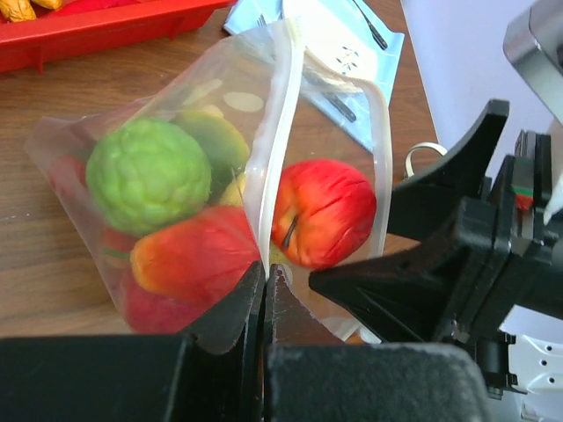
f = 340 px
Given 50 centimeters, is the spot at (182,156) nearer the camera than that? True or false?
True.
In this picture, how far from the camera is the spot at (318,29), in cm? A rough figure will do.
55 centimeters.
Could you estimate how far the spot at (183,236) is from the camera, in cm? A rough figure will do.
19 centimeters.
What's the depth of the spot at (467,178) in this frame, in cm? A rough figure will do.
20 centimeters.
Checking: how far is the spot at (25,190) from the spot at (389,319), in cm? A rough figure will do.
31 centimeters.
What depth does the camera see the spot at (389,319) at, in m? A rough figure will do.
0.19 meters.
